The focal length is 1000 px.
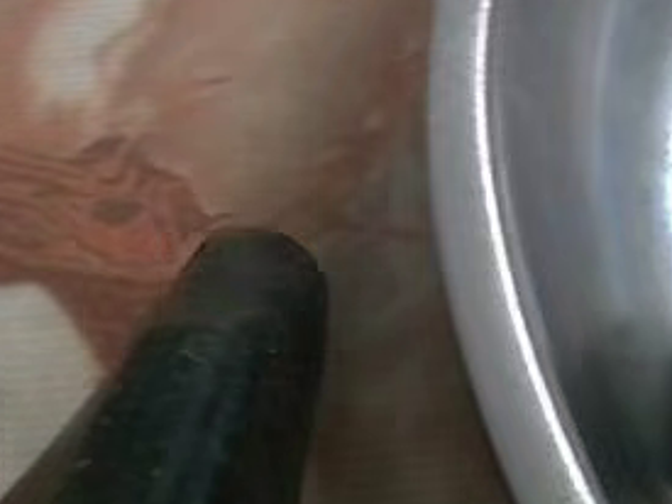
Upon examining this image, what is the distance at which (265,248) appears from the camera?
0.344 ft

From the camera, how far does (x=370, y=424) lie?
10.5cm

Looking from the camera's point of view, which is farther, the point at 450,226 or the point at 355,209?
the point at 355,209

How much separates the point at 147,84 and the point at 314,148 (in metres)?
0.03

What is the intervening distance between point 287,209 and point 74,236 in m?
0.03

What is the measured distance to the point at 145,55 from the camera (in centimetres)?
13.4

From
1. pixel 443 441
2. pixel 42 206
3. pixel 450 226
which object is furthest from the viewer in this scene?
pixel 42 206

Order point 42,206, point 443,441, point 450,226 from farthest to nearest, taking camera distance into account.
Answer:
point 42,206, point 443,441, point 450,226

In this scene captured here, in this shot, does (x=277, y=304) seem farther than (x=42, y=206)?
No

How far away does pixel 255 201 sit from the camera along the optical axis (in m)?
0.12

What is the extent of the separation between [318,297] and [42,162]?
0.04m

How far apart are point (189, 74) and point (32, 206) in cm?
2.6

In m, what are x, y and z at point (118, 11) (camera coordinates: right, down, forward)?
(-0.029, -0.033, 0.138)

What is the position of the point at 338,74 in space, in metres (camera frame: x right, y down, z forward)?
(0.001, -0.023, 0.129)

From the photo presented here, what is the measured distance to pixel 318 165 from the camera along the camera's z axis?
0.12m

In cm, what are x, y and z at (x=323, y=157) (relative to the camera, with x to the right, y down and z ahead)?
(-0.1, -1.2, 12.3)

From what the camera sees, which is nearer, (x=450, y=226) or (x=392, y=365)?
(x=450, y=226)

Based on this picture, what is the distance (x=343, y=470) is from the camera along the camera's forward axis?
0.340 feet

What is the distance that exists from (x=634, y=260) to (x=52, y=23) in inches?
3.30

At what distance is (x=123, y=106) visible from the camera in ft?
0.43

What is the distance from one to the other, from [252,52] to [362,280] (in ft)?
0.12

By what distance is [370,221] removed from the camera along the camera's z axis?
0.12 m

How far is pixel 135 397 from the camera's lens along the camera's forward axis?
0.234ft
